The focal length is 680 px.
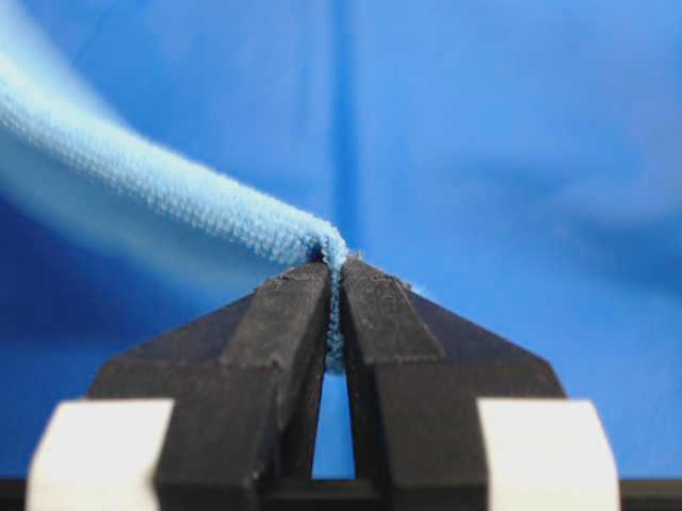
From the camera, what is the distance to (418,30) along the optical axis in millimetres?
405

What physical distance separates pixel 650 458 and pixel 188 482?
1.117 ft

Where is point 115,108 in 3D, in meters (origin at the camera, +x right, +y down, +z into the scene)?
(-0.114, -0.077, 0.363)

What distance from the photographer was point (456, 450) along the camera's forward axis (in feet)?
0.247

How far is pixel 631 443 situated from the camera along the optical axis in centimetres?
34.9

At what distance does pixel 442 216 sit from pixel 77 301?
19.5 cm

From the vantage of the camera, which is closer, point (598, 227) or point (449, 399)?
point (449, 399)

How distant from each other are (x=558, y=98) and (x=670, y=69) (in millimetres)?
84

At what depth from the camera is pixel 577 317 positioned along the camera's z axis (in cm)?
36.8

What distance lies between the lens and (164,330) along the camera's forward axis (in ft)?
1.093

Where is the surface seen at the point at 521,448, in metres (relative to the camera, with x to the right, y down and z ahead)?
(0.021, 0.022, 0.074)

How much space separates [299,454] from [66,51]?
0.318 meters

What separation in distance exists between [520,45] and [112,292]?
279 mm

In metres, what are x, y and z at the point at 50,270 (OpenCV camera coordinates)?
(-0.138, 0.010, 0.335)

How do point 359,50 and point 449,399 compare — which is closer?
point 449,399

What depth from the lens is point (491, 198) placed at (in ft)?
1.246

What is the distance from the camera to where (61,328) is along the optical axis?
1.073 ft

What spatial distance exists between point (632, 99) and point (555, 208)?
9.4 cm

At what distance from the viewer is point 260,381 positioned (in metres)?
0.090

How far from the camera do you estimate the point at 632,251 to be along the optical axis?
1.268ft

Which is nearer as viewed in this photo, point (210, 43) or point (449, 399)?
point (449, 399)
